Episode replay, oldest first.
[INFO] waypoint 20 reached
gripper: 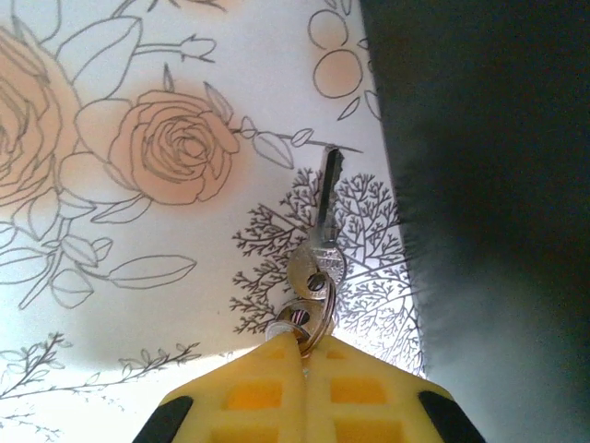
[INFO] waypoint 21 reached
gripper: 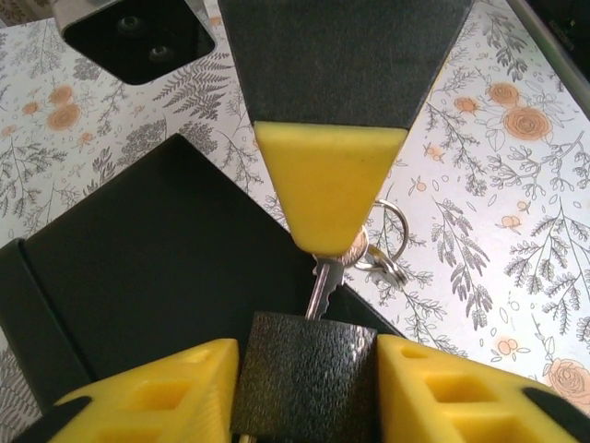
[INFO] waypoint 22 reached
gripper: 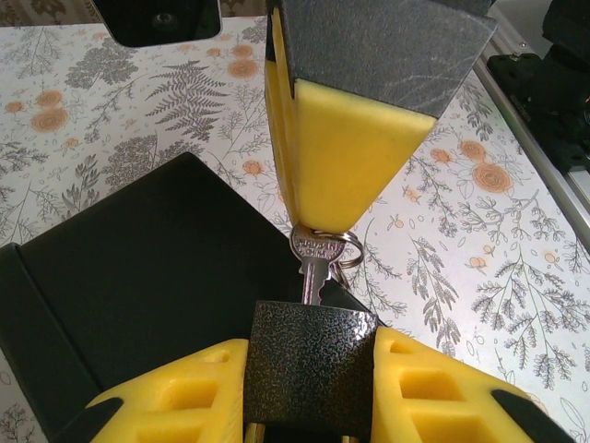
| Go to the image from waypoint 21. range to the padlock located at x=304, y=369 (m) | 0.083 |
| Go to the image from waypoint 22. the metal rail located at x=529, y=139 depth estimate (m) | 0.405 |
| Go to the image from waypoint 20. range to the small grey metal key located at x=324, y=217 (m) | 0.096 |
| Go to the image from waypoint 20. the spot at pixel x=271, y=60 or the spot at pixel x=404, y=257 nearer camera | spot at pixel x=271, y=60 |
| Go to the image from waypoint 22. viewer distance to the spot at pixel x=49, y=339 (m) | 0.100 |
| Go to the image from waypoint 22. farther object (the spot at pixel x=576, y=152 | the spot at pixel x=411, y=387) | spot at pixel x=576, y=152 |
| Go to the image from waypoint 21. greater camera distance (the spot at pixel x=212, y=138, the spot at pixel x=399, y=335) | spot at pixel x=212, y=138 |
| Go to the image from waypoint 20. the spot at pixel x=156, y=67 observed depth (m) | 0.079 |
